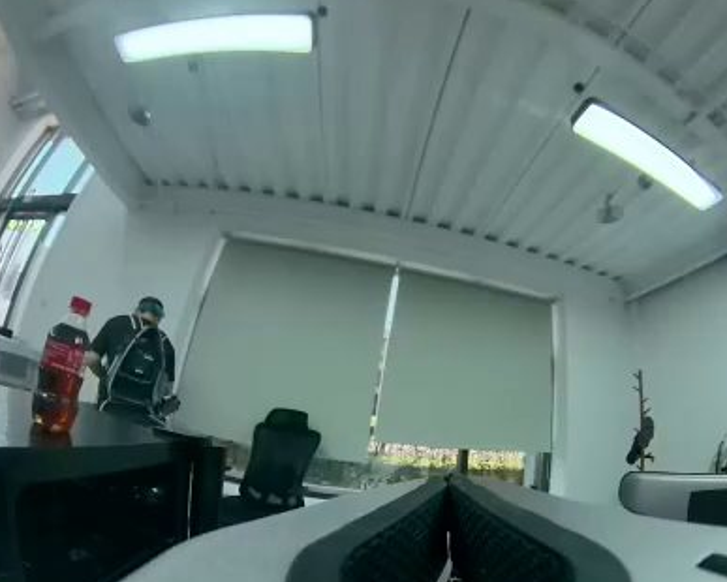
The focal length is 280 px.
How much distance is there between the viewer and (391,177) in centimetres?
226.2

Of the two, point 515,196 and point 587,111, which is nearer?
point 587,111

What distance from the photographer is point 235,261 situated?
2.796m

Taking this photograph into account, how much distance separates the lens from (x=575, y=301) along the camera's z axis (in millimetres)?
2493

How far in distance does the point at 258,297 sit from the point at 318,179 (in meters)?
1.168

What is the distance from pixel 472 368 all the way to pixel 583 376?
3.890ft

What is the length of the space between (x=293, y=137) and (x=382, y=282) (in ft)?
4.694

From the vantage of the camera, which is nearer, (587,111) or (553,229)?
(587,111)

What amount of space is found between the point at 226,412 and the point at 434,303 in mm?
2103

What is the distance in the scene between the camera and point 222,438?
217.0 cm

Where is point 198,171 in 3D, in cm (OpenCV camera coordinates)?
(-158.5, -114.1, 260.1)

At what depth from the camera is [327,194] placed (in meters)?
2.622

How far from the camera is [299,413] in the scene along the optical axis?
2062mm

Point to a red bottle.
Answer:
[62,368]

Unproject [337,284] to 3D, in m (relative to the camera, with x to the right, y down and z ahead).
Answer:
(-0.246, -0.063, 2.712)

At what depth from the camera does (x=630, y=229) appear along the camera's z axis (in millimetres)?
1888

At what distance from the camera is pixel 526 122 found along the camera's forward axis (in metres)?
1.497
